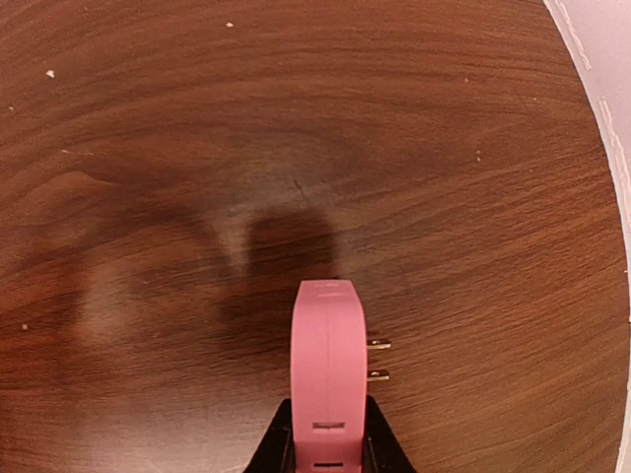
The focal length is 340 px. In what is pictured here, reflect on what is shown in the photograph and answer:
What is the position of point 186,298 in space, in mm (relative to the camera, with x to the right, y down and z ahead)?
(-56, 27, 130)

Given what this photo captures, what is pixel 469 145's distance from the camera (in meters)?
0.148

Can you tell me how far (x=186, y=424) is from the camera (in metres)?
0.126

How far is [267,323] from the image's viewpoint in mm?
133

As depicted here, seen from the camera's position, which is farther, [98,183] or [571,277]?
[571,277]

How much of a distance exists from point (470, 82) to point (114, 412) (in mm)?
243

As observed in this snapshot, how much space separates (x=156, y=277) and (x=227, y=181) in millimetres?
51

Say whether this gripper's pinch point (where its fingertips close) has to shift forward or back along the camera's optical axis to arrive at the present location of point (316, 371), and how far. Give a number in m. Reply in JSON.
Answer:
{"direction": "back", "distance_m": 0.021}

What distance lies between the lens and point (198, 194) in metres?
0.134

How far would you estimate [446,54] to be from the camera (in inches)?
5.96

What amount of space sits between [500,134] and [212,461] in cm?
21.4

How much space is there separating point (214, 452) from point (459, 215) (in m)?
0.158

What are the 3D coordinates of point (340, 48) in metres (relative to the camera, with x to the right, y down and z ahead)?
(0.010, -0.090, 0.145)

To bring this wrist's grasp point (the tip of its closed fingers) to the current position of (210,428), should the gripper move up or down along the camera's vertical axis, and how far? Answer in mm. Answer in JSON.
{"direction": "down", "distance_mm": 32}

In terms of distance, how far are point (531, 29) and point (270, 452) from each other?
0.258 metres

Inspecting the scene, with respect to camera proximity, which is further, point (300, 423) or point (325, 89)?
point (325, 89)

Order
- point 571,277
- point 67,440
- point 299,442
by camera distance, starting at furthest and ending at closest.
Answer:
1. point 571,277
2. point 67,440
3. point 299,442

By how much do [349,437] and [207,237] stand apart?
3.75 inches

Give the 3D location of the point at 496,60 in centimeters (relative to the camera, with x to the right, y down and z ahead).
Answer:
(10.0, -9.9, 15.5)

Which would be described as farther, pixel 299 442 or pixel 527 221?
pixel 527 221

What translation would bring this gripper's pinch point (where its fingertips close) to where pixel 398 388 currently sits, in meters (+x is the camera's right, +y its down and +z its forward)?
(0.034, 0.015, 0.044)

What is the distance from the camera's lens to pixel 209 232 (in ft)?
0.437

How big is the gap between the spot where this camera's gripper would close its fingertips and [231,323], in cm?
5.8

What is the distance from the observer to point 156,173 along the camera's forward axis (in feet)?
0.434

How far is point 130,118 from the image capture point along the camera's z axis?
0.435ft

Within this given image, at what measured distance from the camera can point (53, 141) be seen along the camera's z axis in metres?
0.127

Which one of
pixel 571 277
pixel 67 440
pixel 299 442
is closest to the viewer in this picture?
pixel 299 442
